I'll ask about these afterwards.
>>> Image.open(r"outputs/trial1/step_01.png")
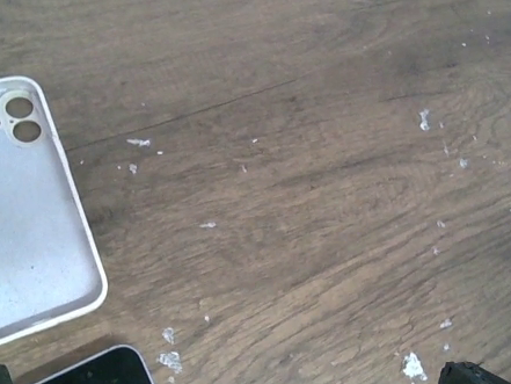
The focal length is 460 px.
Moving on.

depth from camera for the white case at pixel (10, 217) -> 9.8 inches
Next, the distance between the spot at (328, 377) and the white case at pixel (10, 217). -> 8.4 inches
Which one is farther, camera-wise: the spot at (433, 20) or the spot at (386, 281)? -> the spot at (433, 20)
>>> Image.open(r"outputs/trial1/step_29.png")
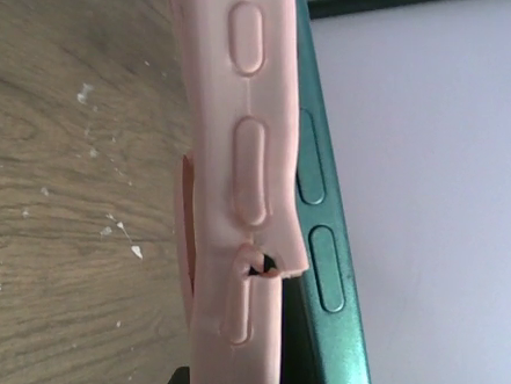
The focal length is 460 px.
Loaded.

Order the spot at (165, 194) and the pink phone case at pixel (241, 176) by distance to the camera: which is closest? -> the pink phone case at pixel (241, 176)
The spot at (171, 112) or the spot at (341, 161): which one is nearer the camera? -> the spot at (171, 112)
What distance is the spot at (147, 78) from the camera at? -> 17.6 inches
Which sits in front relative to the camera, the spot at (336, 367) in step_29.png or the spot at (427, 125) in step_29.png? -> the spot at (336, 367) in step_29.png
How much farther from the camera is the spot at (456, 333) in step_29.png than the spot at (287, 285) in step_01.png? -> 17.9 inches
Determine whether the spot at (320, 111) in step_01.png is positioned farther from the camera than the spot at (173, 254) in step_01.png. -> yes
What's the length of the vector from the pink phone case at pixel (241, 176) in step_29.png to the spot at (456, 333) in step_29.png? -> 31.8 inches
